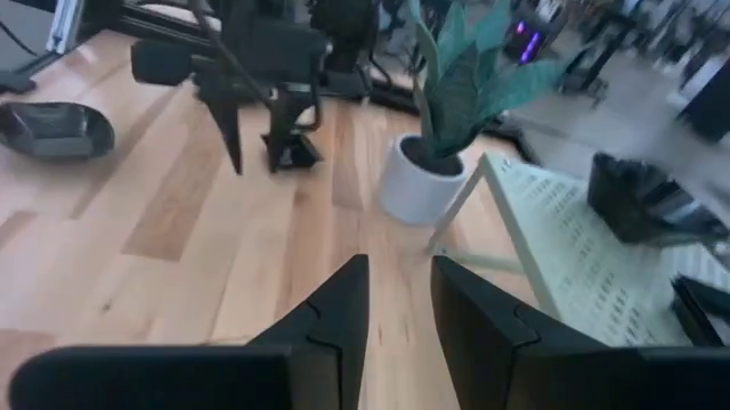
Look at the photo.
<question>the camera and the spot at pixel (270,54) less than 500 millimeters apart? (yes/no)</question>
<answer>Yes.</answer>
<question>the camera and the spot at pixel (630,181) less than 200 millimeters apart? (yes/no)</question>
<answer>No.</answer>
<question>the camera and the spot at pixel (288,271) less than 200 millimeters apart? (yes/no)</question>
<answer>No.</answer>
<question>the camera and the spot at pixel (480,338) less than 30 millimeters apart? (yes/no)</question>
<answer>No.</answer>
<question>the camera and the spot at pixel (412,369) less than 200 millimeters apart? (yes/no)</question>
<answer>No.</answer>
